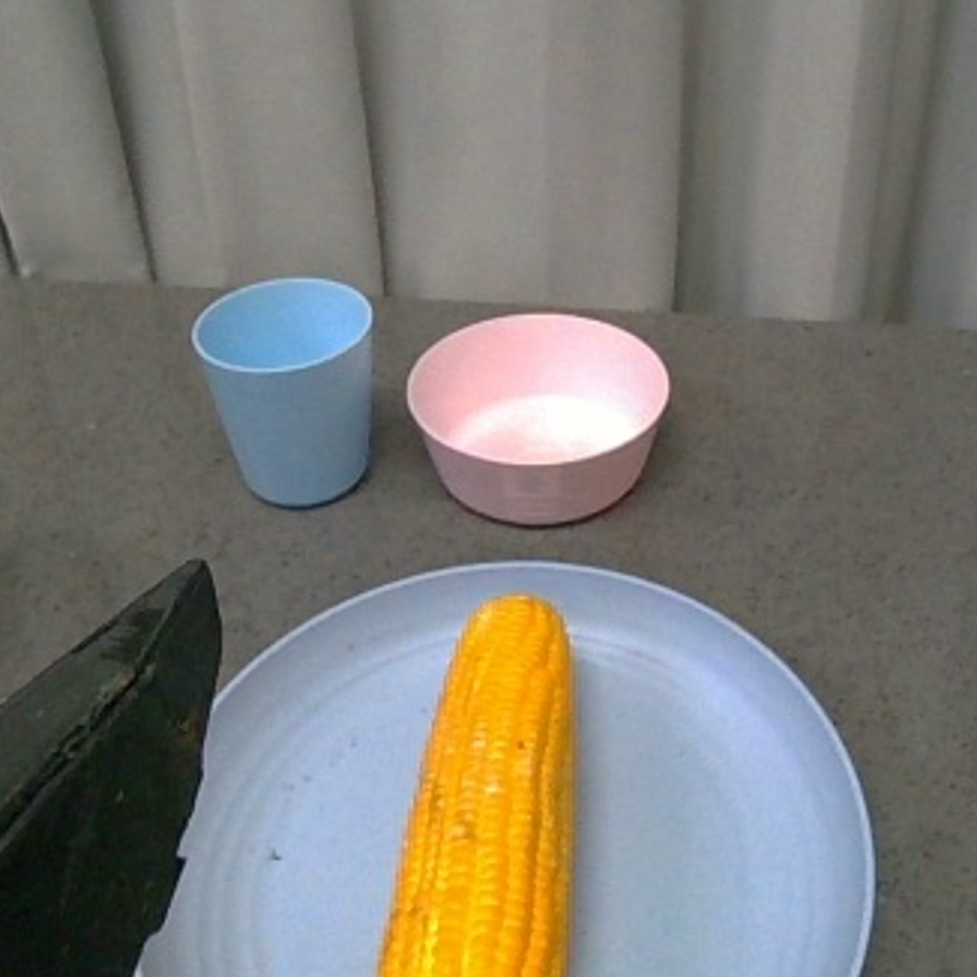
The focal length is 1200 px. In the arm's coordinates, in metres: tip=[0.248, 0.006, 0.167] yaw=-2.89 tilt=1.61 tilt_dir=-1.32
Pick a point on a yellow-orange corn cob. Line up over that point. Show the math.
Yellow-orange corn cob: pixel (478, 924)
Going straight down, the gripper lands: below the image
Offset right in the image: about -0.043 m
Offset up in the image: about 0.128 m
Image right, in the arm's axes = (cos(yaw), sin(yaw)) = (cos(-2.89), sin(-2.89)) = (-0.969, -0.249)
Image up, in the arm's axes = (-sin(yaw), cos(yaw)) = (0.249, -0.969)
Move = offset right * image right + offset up * image up = -0.043 * (-0.969, -0.249) + 0.128 * (0.249, -0.969) = (0.074, -0.113) m
Goal = tip + move = (0.248, 0.006) + (0.074, -0.113) = (0.322, -0.107) m
Length of the move = sqrt(0.074^2 + (-0.113)^2) = 0.135 m
Lined up before the move (within 0.02 m)? 0.135 >= 0.02, so no
